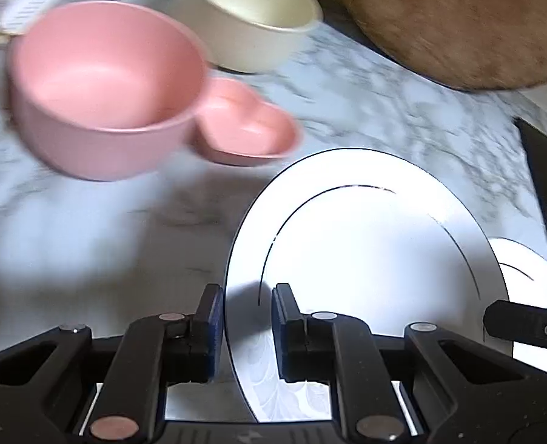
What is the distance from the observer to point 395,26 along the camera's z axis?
1.413 ft

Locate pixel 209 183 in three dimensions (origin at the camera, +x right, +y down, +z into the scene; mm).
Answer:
(-40, -24, 283)

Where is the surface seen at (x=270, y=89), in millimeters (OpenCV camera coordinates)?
(-2, -106, 356)

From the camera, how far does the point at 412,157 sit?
0.389 meters

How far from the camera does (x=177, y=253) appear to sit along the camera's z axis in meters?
0.248

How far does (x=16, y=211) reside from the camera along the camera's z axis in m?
0.217

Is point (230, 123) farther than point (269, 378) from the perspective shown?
Yes

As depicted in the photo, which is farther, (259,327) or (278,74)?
(278,74)

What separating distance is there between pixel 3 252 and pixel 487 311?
0.246 metres

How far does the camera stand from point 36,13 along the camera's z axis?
22.1cm

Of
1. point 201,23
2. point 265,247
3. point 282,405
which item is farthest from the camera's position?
point 201,23

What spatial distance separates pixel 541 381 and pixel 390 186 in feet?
0.518

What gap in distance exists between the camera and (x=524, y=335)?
0.639 ft

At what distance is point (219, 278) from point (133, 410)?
185mm

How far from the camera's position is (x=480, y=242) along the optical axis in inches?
8.92

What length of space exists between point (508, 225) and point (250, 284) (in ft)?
1.094

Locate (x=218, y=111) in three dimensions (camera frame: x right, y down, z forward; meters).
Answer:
(-0.039, -0.077, 0.311)

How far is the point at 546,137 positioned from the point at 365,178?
0.493 meters

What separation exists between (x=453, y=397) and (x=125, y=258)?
19.7 cm

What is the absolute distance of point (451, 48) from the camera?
1.462ft

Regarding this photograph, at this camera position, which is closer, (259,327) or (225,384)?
(259,327)

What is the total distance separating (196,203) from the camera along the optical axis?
270 mm

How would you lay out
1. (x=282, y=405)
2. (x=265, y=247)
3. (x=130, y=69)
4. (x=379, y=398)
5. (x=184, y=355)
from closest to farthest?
(x=379, y=398) < (x=184, y=355) < (x=282, y=405) < (x=265, y=247) < (x=130, y=69)
